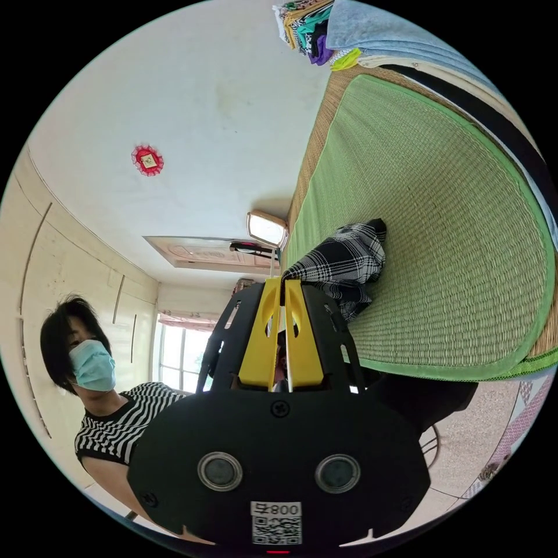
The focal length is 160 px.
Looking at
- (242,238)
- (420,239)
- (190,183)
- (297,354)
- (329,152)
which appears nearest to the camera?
(297,354)

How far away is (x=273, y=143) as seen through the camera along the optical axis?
676 mm

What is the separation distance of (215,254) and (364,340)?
211.3 cm

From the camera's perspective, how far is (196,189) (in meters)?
0.969

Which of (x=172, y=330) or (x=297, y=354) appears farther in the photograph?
(x=172, y=330)

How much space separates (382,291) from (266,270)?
2380 mm

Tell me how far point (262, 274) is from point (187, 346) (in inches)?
97.38

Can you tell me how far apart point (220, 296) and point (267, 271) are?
1353 millimetres

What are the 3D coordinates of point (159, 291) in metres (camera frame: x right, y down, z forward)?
(-2.704, 0.171, 3.152)

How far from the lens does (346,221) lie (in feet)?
1.187

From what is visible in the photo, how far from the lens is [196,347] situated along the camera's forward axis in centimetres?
321.4

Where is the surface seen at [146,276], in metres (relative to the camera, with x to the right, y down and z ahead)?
(-2.744, -0.159, 2.760)

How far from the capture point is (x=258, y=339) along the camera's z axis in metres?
0.075

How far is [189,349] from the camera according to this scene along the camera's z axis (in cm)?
319.1

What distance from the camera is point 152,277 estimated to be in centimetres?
290.4

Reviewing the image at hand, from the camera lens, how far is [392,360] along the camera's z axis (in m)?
0.171

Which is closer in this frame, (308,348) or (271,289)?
(308,348)

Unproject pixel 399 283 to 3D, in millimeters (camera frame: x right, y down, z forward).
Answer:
(162, -1, 182)

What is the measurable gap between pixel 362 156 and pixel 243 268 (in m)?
2.340

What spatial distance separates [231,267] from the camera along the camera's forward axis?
8.097ft

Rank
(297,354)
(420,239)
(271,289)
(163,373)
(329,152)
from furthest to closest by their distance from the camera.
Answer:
1. (163,373)
2. (329,152)
3. (420,239)
4. (271,289)
5. (297,354)

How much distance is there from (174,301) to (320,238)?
3620 mm

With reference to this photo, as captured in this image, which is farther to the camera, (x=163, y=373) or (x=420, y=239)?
(x=163, y=373)
